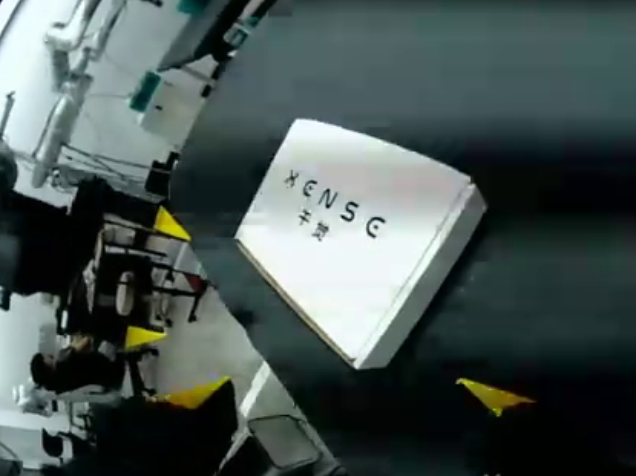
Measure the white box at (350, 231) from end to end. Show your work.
Physical size ≈ 15.1 cm
Edge pixels: (300, 315), (401, 147)
Size in pixels = √((401 − 300)² + (315 − 147)²) = 196 px
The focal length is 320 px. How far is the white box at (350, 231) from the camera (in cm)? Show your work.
Distance = focal length × physical size ÷ size in pixels = 320 × 15.1 ÷ 196 = 24.7 cm
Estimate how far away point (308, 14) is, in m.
0.444
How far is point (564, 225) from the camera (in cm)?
17.6
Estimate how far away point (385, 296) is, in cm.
20.7
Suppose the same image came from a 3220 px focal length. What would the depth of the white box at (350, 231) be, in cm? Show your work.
Distance = focal length × physical size ÷ size in pixels = 3220 × 15.1 ÷ 196 = 248.1 cm
